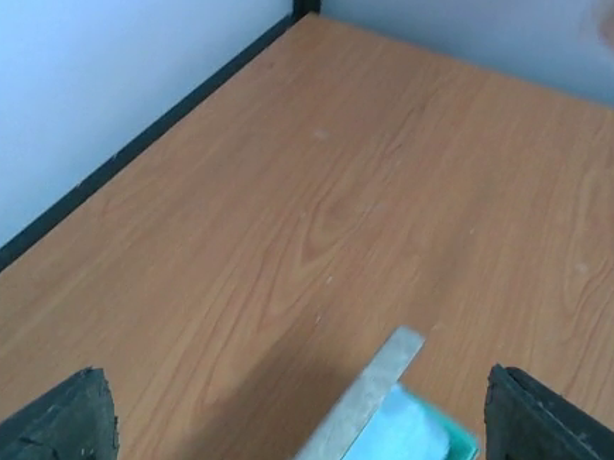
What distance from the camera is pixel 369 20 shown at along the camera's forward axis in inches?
28.71

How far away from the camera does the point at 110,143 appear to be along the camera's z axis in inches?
20.30

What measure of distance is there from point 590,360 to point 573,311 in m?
0.041

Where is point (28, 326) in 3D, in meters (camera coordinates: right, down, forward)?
(-0.195, 0.068, 0.384)

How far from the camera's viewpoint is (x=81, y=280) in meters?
0.412

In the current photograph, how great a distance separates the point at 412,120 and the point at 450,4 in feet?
0.655

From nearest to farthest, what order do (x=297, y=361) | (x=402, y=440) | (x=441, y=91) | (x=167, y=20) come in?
(x=402, y=440), (x=297, y=361), (x=167, y=20), (x=441, y=91)

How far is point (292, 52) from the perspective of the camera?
636 mm

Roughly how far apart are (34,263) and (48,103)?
12.7 centimetres

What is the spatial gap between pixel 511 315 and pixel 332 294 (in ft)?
0.438

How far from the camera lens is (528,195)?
503 millimetres

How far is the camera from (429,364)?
1.266 feet

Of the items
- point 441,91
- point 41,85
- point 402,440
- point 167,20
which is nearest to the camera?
point 402,440

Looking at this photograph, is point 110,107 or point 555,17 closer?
point 110,107

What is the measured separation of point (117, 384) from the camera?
0.361m

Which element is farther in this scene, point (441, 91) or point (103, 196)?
point (441, 91)

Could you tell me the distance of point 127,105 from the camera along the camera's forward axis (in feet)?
1.697

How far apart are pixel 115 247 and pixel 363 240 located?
0.654 ft

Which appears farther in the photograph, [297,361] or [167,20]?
[167,20]

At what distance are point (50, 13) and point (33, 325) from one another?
229 mm

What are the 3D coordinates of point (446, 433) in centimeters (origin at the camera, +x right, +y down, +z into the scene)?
(8.5, 12.4, 34.5)

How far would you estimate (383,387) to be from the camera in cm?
28.5

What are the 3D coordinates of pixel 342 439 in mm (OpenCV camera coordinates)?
(17, 99, 267)
